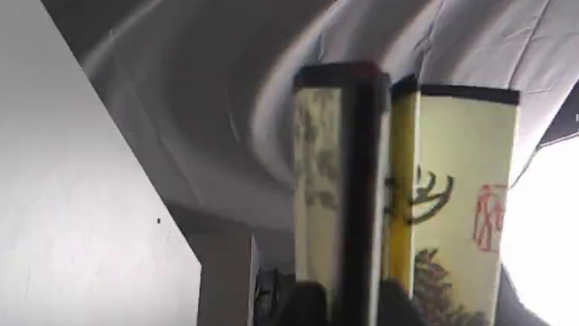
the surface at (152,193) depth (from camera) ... 0.64m.
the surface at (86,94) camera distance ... 0.49m.
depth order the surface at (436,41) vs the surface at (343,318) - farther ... The surface at (436,41).
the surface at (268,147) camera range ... 2.11m.
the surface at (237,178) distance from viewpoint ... 2.27m.
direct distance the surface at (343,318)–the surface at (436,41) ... 1.75m.
